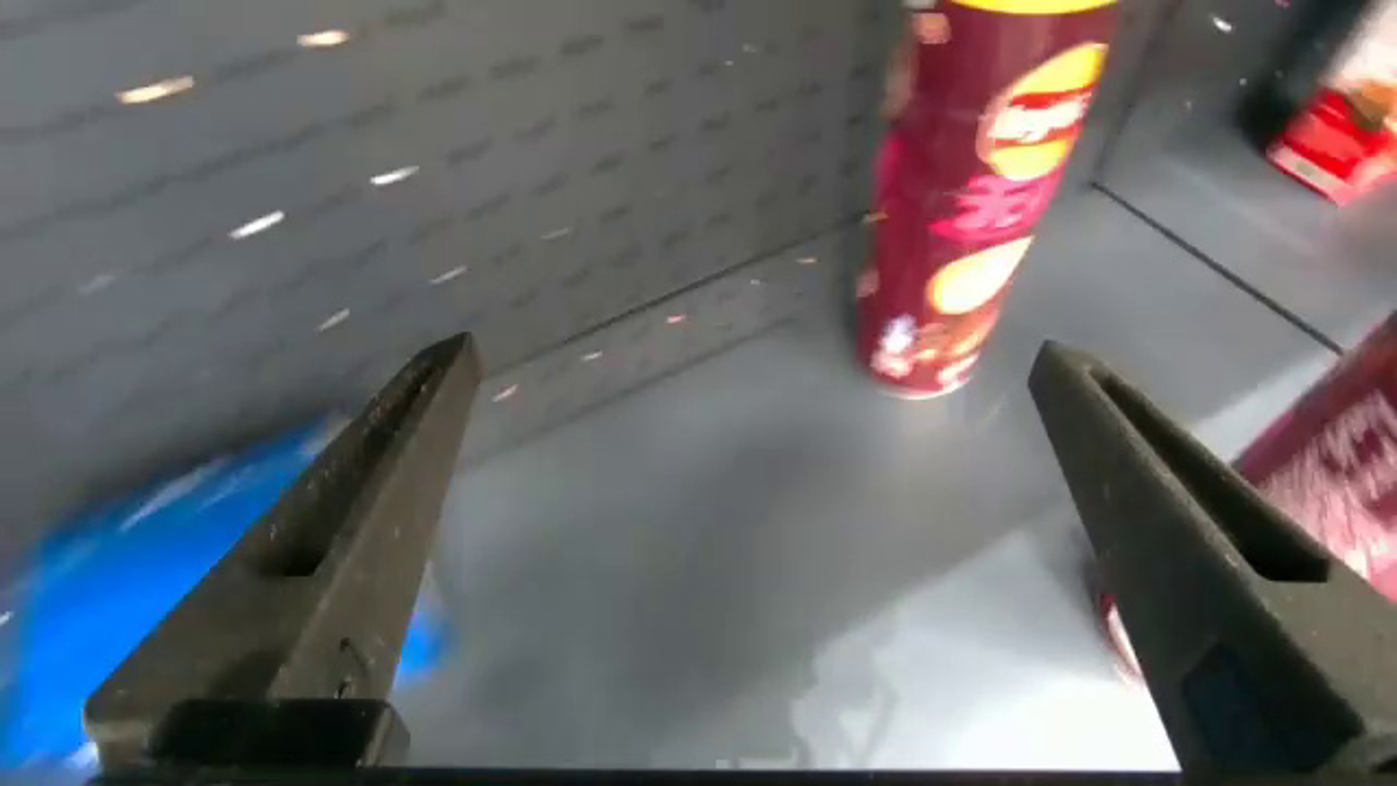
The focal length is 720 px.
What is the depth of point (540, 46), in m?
0.230
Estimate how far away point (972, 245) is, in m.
0.307
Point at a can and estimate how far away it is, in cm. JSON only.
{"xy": [1000, 57], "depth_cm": 24.9}
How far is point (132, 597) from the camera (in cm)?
24.8
